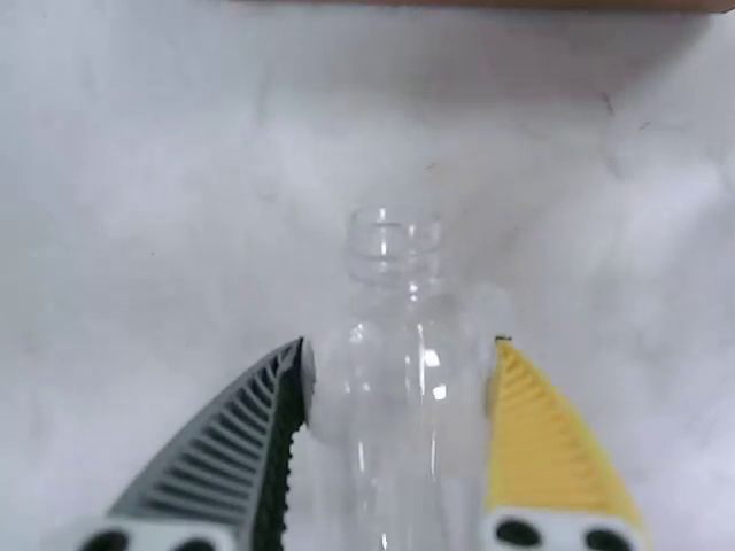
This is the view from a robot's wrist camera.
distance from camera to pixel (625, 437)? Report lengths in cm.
17.3 cm from the camera.

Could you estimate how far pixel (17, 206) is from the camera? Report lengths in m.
The depth is 0.161 m.

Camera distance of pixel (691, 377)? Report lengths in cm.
Around 17.3 cm.

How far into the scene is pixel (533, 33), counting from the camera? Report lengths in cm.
Maybe 15.8 cm.

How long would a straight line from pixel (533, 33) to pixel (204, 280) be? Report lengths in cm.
Somewhere around 12.7 cm.

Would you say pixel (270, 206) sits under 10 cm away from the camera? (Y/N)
N

